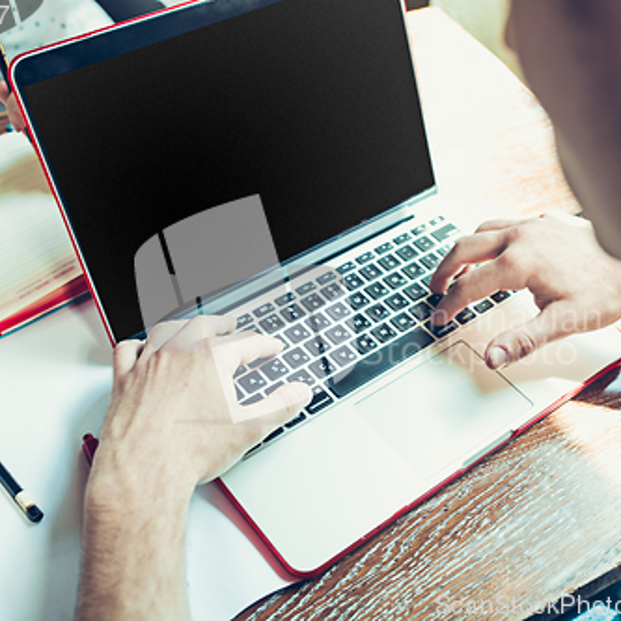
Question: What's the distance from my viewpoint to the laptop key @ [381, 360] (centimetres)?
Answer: 59.2

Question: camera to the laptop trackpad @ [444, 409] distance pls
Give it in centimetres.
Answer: 56.3

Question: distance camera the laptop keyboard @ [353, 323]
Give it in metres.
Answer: 0.613

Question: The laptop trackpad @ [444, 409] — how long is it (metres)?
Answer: 0.117

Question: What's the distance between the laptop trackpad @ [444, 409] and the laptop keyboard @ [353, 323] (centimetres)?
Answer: 10.6

